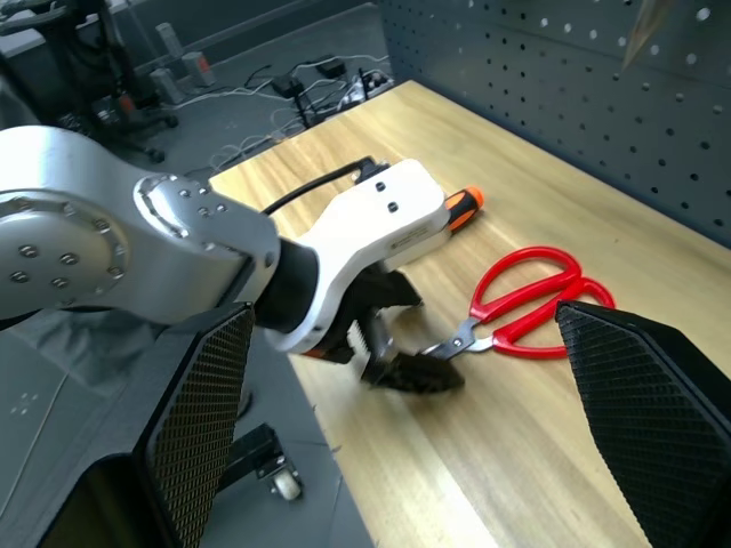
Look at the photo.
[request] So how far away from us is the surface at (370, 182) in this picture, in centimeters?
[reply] 23.4 centimeters
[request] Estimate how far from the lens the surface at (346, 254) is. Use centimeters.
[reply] 21.3 centimeters
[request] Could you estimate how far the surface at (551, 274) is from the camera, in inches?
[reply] 12.7 inches
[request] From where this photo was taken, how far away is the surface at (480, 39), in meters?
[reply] 0.423 meters
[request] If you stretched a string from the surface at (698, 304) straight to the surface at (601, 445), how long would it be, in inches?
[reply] 9.8 inches
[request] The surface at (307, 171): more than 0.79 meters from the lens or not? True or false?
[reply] False
